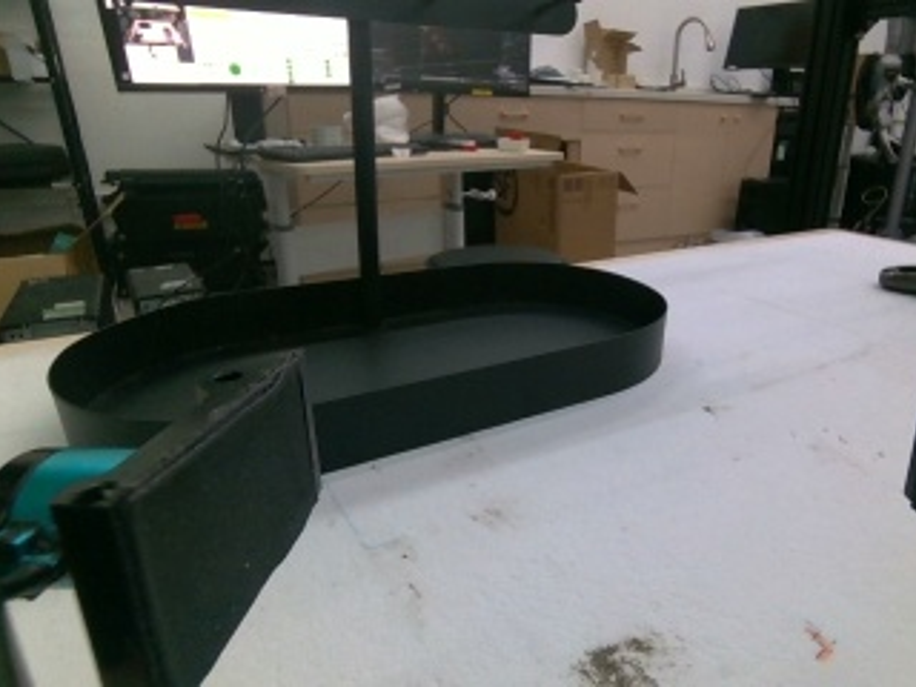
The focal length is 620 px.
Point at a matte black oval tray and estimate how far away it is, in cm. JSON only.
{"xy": [502, 342], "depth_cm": 37.5}
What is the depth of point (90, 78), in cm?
235.3
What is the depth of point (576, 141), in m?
2.82
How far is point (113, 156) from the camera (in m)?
2.47
